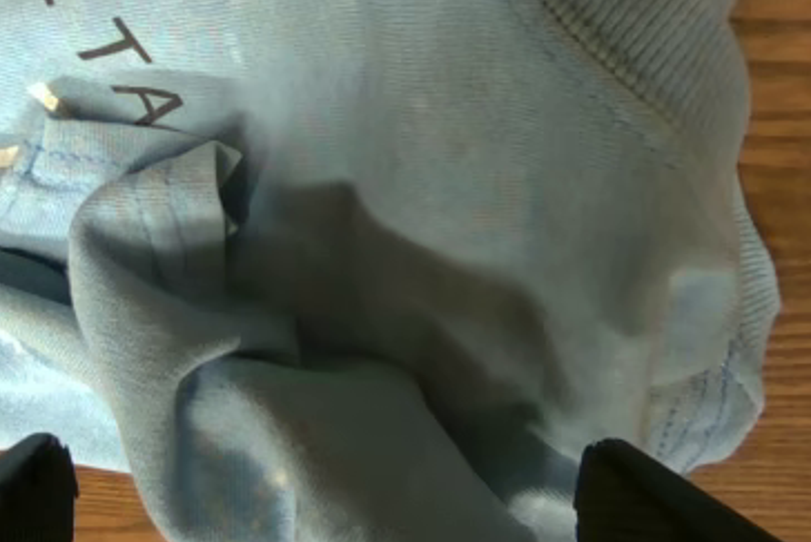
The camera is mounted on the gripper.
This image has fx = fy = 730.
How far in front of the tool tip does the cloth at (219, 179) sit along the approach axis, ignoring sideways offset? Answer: 53 millimetres
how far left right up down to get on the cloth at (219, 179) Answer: 19 millimetres to the left / 21 millimetres up
